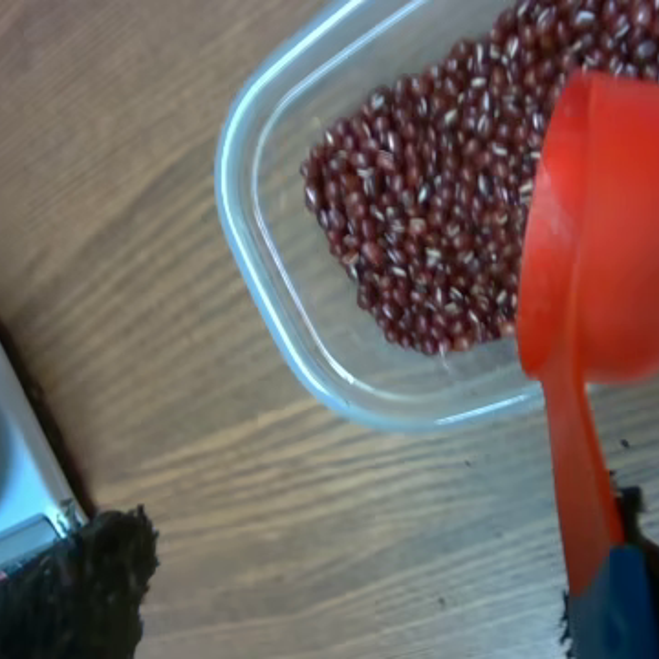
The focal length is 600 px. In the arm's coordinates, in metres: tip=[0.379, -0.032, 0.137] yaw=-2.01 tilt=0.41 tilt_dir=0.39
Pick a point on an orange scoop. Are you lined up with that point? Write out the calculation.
Orange scoop: at (634, 209)
Going straight down, the gripper lands at: (454, 413)
Error right in the image ≈ 0.039 m
Error up in the image ≈ 0.054 m
Image right, in the arm's axes = (cos(yaw), sin(yaw)) = (cos(-2.01), sin(-2.01)) = (-0.425, -0.905)
Image up, in the arm's axes = (-sin(yaw), cos(yaw)) = (0.905, -0.425)
Move = error right · image right + error up · image up = 0.039 · (-0.425, -0.905) + 0.054 · (0.905, -0.425) = (0.032, -0.058) m
Goal = tip + move = (0.379, -0.032) + (0.032, -0.058) = (0.411, -0.090) m
Length of the move = √(0.032² + (-0.058)²) = 0.066 m
Lined up (within 0.02 m)? 0.066 ≥ 0.02, so no
